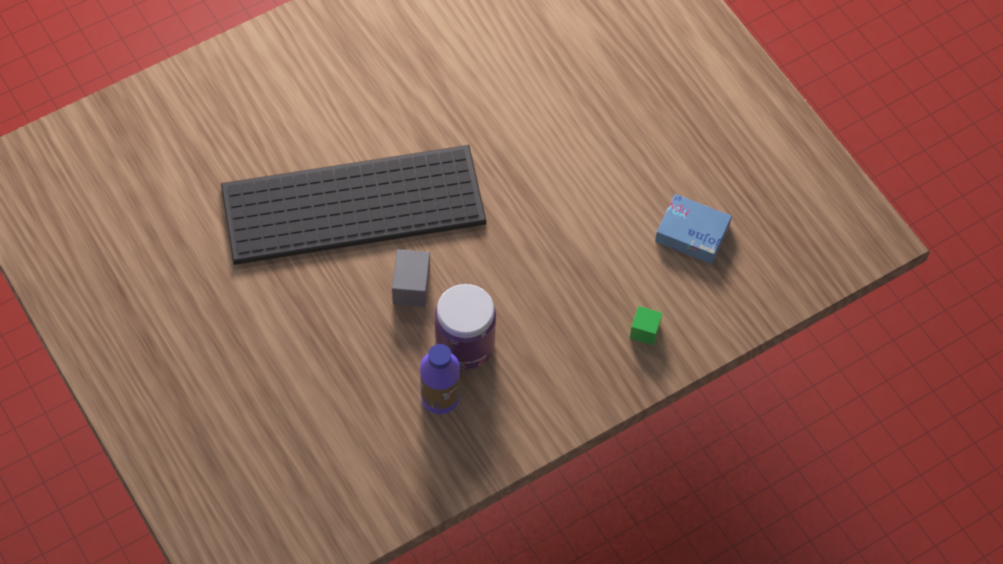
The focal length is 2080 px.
Let me know the depth of the spot at (399, 186).
[1] 2.94 m [2] 1.43 m
Answer: 1
Let me know the depth of the block @ (410, 278).
[1] 2.83 m [2] 5.29 m [3] 9.90 m
Answer: 1
Let me know the depth of the keyboard @ (352, 204).
[1] 0.72 m [2] 2.92 m [3] 1.45 m
Answer: 2
Let me know the depth of the jar @ (466, 324).
[1] 5.38 m [2] 1.38 m [3] 2.73 m
Answer: 3
Let me know the depth of the bottle @ (439, 380).
[1] 5.36 m [2] 21.08 m [3] 10.63 m [4] 2.70 m
Answer: 4
